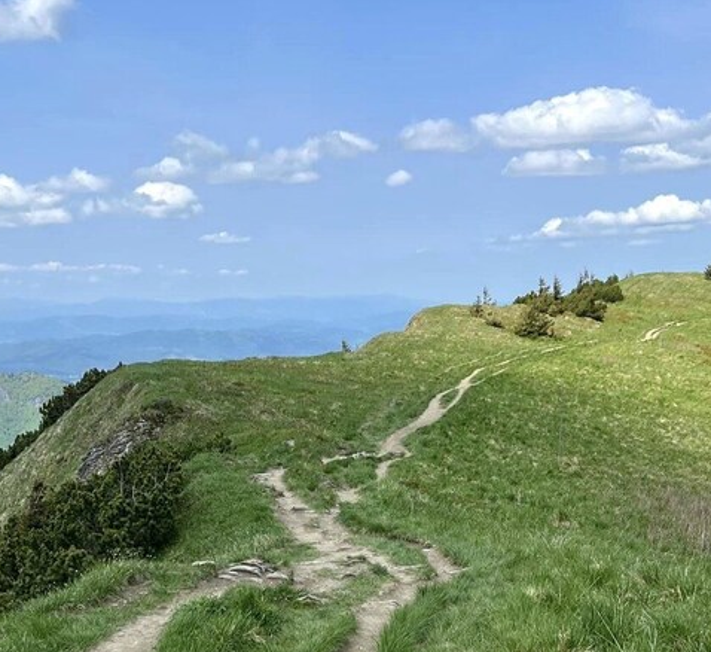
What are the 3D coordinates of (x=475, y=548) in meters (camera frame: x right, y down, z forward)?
(2.93, 5.46, 17.09)

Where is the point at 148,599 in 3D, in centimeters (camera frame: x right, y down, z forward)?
(-391, 516, 1318)

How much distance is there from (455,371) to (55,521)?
1479 inches

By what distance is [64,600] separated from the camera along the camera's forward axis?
41.6 feet

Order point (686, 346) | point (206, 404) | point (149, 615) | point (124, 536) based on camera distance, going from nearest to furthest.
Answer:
point (149, 615) < point (124, 536) < point (206, 404) < point (686, 346)

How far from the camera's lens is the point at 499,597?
11.7 meters

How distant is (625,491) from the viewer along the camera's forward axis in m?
30.0

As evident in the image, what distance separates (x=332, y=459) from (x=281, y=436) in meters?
3.01

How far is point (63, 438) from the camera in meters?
44.6

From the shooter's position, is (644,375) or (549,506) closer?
(549,506)

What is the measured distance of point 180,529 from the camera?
23.1 m

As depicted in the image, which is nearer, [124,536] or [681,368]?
[124,536]

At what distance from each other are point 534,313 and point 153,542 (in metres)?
57.1

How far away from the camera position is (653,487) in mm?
31025

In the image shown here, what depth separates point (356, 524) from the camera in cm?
2146

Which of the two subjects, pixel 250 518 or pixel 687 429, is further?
pixel 687 429

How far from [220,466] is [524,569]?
17.6m

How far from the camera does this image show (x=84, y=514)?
23.2m

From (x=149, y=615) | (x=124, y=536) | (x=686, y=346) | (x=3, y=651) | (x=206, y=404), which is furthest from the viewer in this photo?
(x=686, y=346)

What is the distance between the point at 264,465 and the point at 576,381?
29.8m

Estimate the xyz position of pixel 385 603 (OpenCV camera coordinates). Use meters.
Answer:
(0.59, 5.35, 13.40)

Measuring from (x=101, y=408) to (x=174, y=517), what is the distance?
73.4 ft

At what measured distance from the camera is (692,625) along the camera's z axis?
29.5 feet
